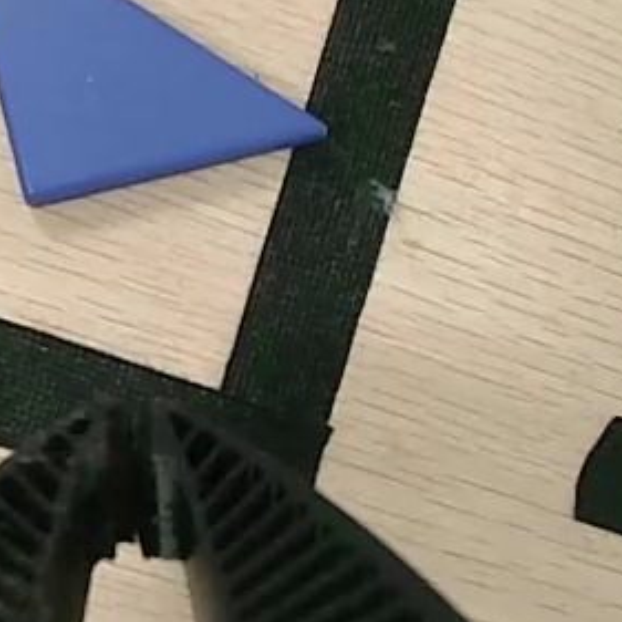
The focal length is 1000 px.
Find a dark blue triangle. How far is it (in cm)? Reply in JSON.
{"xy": [102, 78], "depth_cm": 15.0}
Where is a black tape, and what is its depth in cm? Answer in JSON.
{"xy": [370, 116], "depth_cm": 16.4}
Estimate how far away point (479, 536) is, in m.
0.165
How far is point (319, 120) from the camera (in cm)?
16.3
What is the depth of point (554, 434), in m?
0.167
